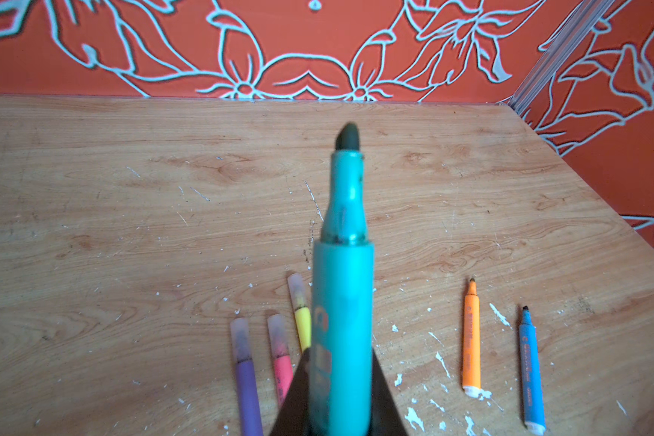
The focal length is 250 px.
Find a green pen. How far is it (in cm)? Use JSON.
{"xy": [345, 227], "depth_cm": 5.8}
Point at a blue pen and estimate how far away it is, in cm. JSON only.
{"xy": [533, 401], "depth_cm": 24.7}
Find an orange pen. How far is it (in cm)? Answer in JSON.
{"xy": [470, 362], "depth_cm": 25.8}
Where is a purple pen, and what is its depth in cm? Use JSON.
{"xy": [249, 414], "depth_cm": 20.2}
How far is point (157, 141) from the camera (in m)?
0.36
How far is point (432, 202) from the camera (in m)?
0.39
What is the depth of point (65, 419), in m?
0.19
